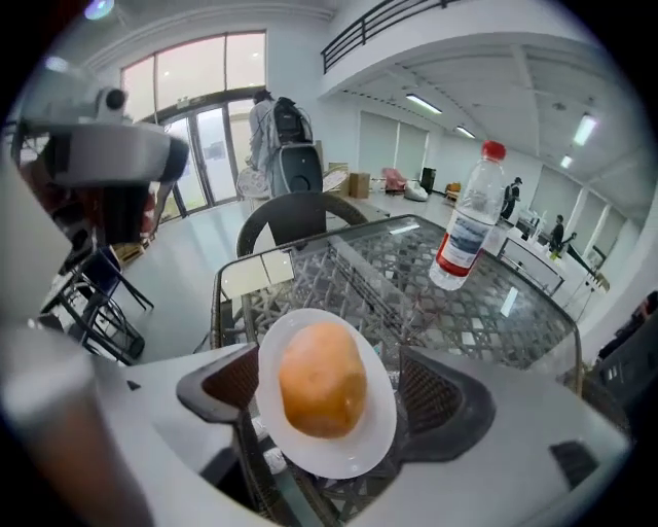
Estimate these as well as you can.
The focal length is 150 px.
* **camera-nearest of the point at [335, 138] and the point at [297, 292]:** the point at [297, 292]
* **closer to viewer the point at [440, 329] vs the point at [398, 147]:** the point at [440, 329]
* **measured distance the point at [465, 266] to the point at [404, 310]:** 0.12 m
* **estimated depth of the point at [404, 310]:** 0.22 m
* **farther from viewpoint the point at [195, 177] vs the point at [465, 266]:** the point at [195, 177]
